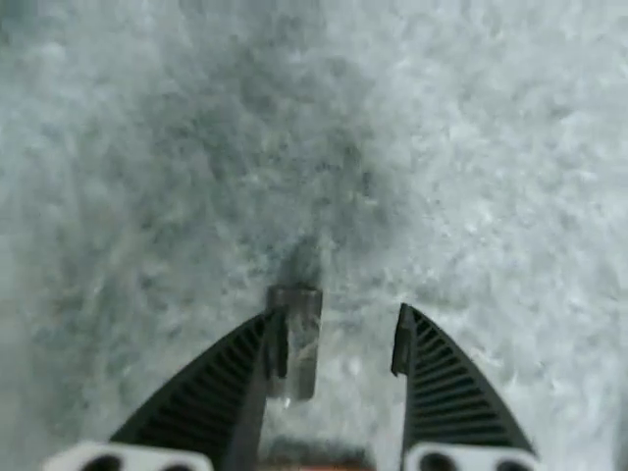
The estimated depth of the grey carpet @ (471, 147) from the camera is 17 cm.
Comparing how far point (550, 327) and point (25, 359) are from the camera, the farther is point (550, 327).
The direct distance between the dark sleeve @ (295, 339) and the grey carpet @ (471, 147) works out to 9 cm.
